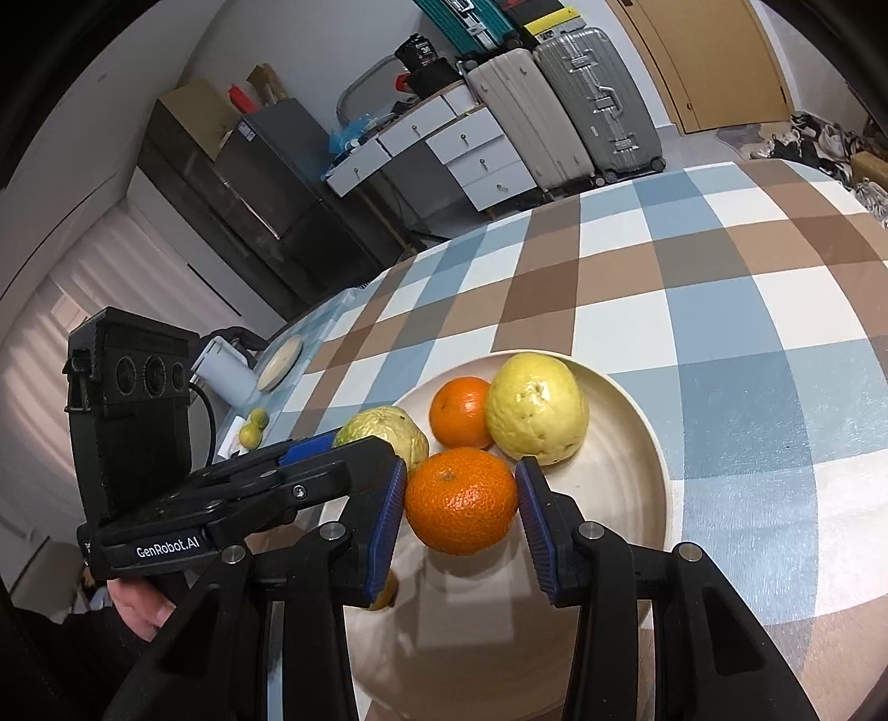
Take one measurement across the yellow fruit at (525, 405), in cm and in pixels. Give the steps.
Actual size ≈ 4.8 cm
Opposite edges: (486, 396), (588, 421)
Size in pixels = sqrt((588 - 486)^2 + (421 - 396)^2) = 105 px
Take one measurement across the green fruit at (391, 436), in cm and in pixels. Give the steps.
Actual size ≈ 4.0 cm
Opposite edges: (349, 420), (429, 450)
Size in pixels = sqrt((429 - 349)^2 + (450 - 420)^2) = 85 px
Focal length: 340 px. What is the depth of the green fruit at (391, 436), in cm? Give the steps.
Depth = focal length * actual size / size in pixels = 340 * 4.0 / 85 = 16.0 cm
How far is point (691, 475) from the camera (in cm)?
12.1
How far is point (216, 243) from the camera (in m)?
2.15
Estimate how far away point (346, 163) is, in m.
1.46
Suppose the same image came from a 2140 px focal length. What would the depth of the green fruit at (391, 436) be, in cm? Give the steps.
Depth = focal length * actual size / size in pixels = 2140 * 4.0 / 85 = 100.7 cm
